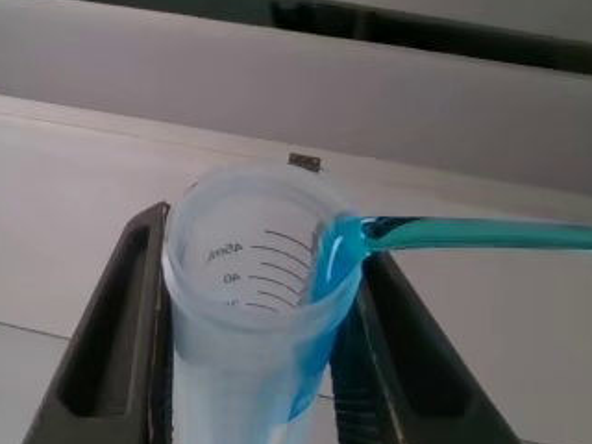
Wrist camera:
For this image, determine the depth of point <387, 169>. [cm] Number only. 85.8
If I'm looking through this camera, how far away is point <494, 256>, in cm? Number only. 87.8
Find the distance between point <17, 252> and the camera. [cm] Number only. 92.5
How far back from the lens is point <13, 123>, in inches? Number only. 32.3
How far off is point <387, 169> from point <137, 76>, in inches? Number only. 19.0
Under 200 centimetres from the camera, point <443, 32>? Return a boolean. true
